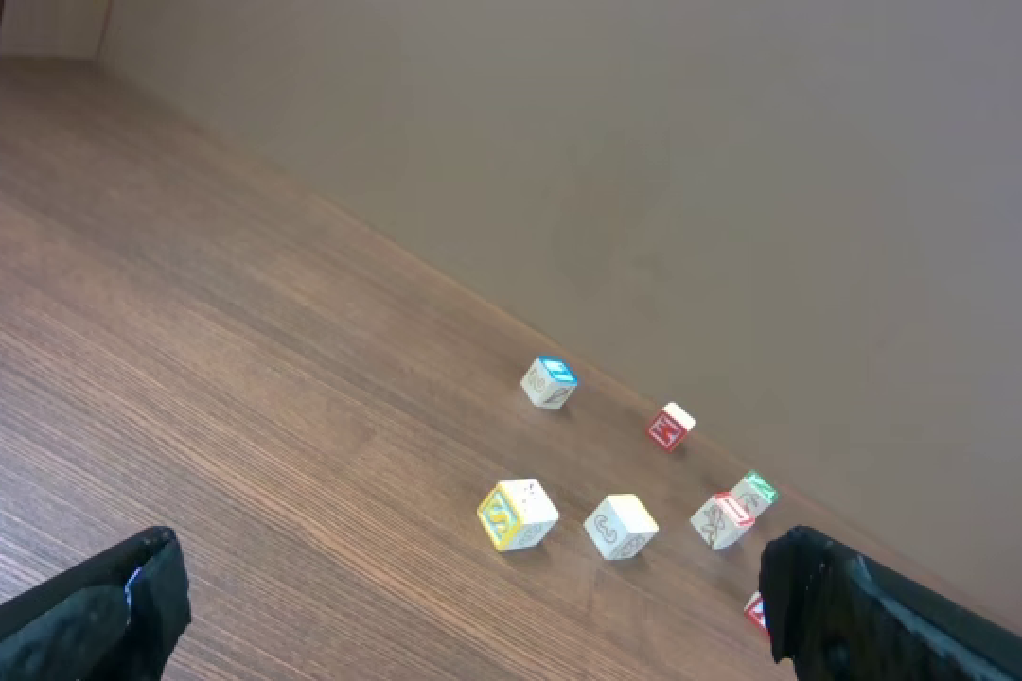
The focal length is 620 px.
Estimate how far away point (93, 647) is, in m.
0.074
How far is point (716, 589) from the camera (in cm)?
42.5
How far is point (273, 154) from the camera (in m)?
0.624
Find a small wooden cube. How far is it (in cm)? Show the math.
Location: (619, 526)
Endpoints: (598, 548), (641, 505)
Size in pixels = √((641 − 598)² + (548 − 505)²) = 61 px
Real size ≈ 3.9 cm
Distance from the camera = focal length × real size ÷ size in pixels = 620 × 3.9 ÷ 61 = 39.6 cm
